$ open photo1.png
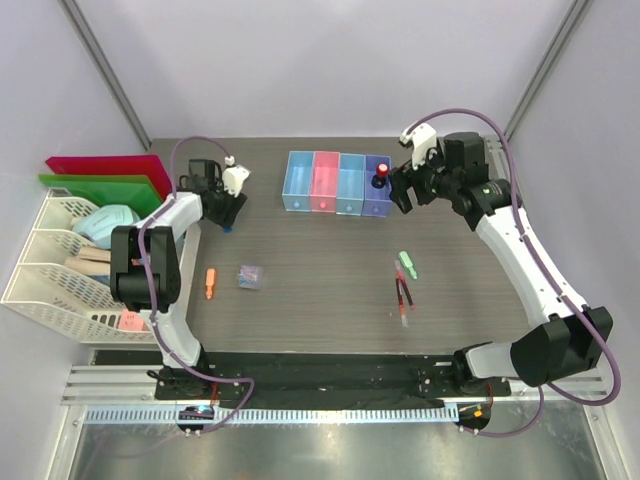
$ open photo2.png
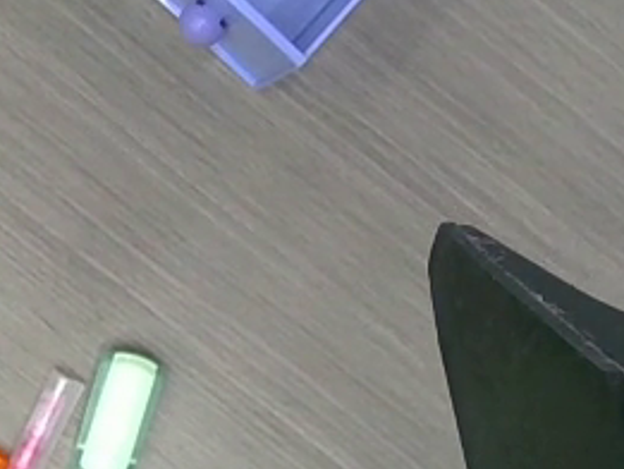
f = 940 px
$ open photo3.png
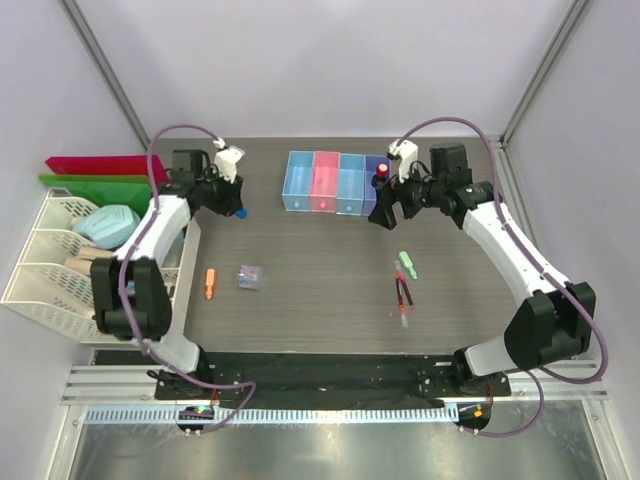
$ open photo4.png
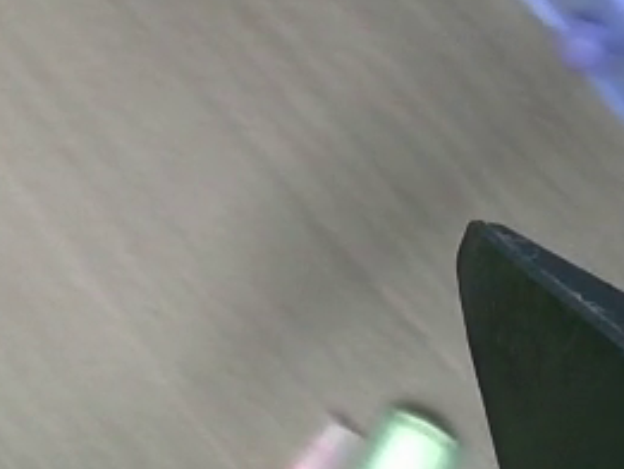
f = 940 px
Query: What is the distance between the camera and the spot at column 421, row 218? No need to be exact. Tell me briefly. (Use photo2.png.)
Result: Somewhere near 42cm.
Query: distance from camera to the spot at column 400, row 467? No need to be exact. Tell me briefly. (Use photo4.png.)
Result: Looks like 33cm.
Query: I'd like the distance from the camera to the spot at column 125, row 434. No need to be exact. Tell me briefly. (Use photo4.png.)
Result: Roughly 35cm.
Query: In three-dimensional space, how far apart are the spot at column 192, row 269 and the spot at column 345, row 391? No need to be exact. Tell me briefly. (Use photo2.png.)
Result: My estimate is 8cm.
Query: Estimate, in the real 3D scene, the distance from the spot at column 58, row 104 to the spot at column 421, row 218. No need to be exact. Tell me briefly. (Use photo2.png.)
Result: It comes to 16cm.
